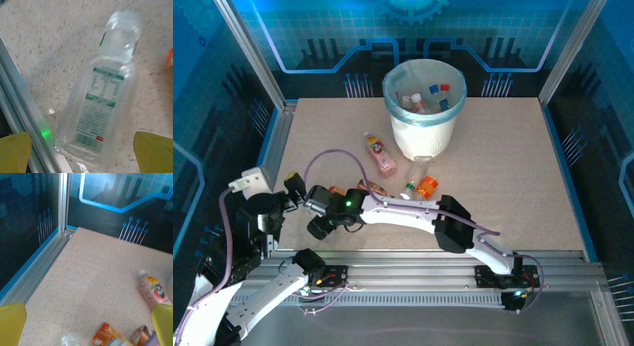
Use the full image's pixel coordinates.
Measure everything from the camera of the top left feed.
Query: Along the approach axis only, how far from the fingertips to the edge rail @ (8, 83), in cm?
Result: Approx. 13.9 cm.
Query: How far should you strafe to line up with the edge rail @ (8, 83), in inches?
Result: 4.5 in to the left, roughly.
